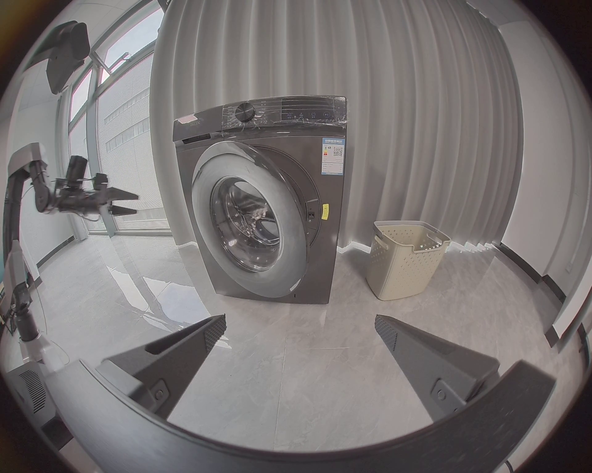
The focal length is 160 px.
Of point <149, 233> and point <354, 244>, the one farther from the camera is point <149, 233>.
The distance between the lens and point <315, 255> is 60.0 cm.
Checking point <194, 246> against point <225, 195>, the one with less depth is point <225, 195>.
